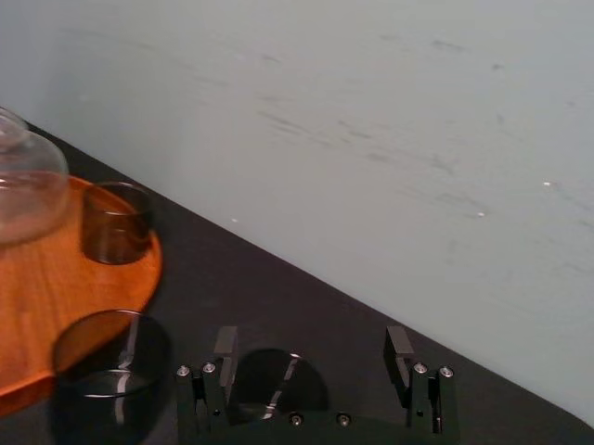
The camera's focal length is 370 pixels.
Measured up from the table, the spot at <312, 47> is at 10 in.
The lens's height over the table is 10 in.
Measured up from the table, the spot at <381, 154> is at 7 in.
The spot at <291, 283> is 0 in above the table.
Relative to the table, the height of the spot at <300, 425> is 6 in.
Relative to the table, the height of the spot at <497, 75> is 11 in.
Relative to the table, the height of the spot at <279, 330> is 0 in.
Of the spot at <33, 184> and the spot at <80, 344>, the spot at <33, 184> is higher.
